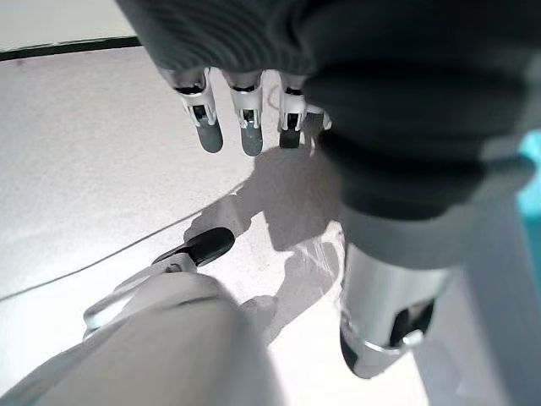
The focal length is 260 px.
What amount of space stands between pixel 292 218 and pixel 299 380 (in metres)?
0.41

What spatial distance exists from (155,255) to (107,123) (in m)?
0.32

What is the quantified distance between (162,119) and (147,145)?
72 mm

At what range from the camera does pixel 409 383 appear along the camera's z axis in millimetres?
746

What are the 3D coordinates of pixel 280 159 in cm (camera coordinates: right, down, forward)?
(3.6, -16.6, 67.5)

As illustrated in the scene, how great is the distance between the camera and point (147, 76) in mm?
622

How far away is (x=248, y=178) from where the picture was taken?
0.66m

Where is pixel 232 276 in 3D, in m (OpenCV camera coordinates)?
(-0.083, 0.131, 0.638)

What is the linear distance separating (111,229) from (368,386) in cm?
76.8

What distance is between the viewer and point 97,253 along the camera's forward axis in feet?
1.85

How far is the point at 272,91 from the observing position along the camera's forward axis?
68.3 centimetres

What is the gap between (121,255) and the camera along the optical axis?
575 millimetres

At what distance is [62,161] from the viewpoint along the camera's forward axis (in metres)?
0.56

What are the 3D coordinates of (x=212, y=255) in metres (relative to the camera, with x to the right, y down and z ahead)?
(-0.128, 0.076, 0.616)

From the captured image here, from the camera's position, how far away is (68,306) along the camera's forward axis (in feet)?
1.78

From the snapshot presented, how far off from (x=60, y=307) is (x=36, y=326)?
0.173 feet

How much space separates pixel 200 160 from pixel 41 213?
344mm

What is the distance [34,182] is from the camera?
540 mm
